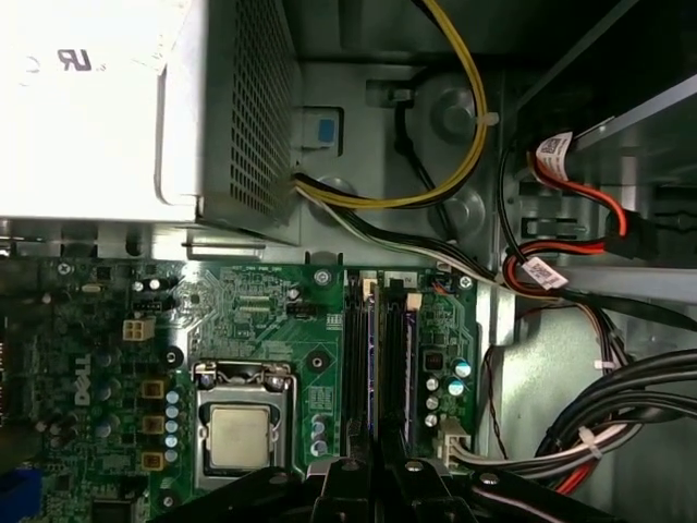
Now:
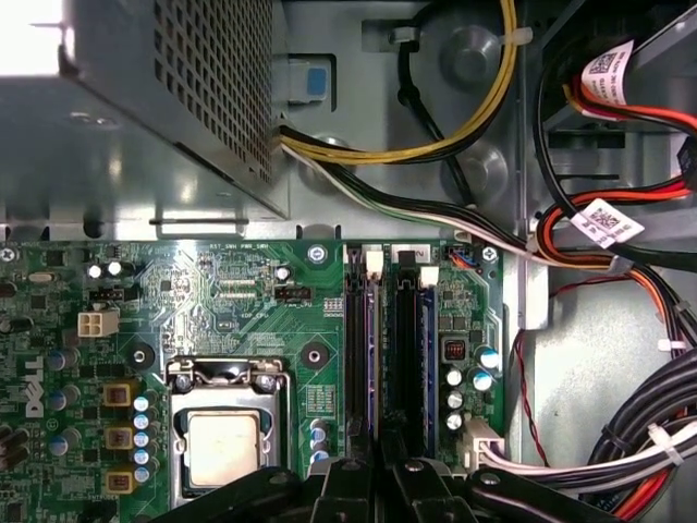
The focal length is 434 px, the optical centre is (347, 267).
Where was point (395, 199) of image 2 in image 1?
[389, 235]
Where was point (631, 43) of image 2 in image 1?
[570, 133]
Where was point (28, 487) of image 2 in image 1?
[76, 462]
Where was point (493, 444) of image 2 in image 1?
[462, 439]
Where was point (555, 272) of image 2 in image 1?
[521, 299]
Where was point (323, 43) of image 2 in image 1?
[333, 97]
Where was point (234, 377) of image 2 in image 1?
[250, 377]
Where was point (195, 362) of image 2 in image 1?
[218, 363]
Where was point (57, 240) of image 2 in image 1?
[104, 257]
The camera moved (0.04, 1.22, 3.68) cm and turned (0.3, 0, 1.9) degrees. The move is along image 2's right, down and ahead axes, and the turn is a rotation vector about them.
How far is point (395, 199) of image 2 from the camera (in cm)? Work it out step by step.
Same point in image 1: (389, 235)
Lens distortion: small
Corrected for the turn = (389, 235) rotated by (-0.3, 0, -1.9) degrees = (388, 236)
Parallax in y = 236 - 199 = 37 px
Pixels from centre = 236 - 267 = -31 px
Depth = (focal length × move down - pixels from centre × move ahead) / parallax = (434 × 1.22 - (-31) × 3.68) / 37 = (529.48 - (-114.08)) / 37 = 643.56 / 37 = 17.4 cm
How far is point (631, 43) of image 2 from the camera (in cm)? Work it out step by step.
Same point in image 1: (570, 133)
Lens distortion: small
Corrected for the turn = (570, 133) rotated by (-0.3, 0, -1.9) degrees = (565, 128)
Parallax in y = 128 - 43 = 85 px
Pixels from centre = 128 - 267 = -139 px
Depth = (focal length × move down - pixels from centre × move ahead) / parallax = (434 × 1.22 - (-139) × 3.68) / 85 = (529.48 - (-511.52)) / 85 = 1041 / 85 = 12.2 cm
